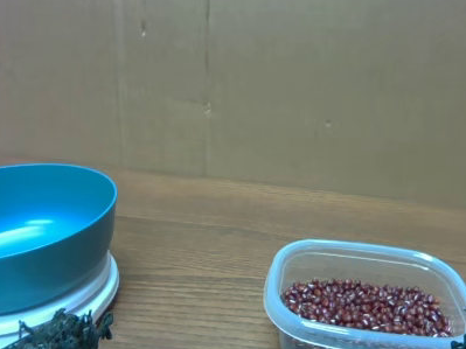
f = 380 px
Q1. If the camera were level and pointing due south, would the blue bowl seen at [12, 222] be toward the west or east?
A1. east

Q2. Would nudging the camera leftward bring the blue bowl seen at [12, 222] closer to the middle of the view?
A2. yes

